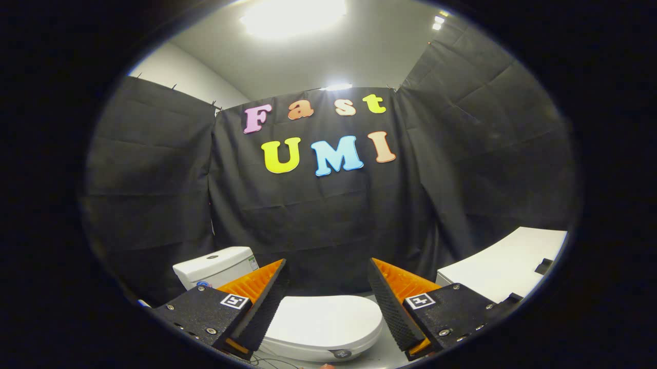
### How much more distant from the viewpoint is the spot at (276, 149) than the white tank at (215, 267)?
88.8 centimeters

### From the camera's viewpoint, is the spot at (208, 280) closer in than the spot at (283, 224)?
yes

### Say how far the spot at (460, 219) is from the white tank at (215, 267).
113.9 centimeters

### Any idea how far the spot at (293, 262) is from the spot at (283, 224)?
31.5 centimeters

### Let me know the depth of the spot at (249, 89).
224.3 centimeters

### What depth would a depth sensor at the camera report for the spot at (460, 219)?
74.9 centimeters

### Tell me the distance between the spot at (276, 149) and the spot at (329, 151).
42.2 centimeters

### Depth reading at the spot at (329, 151)?
121.4 centimeters

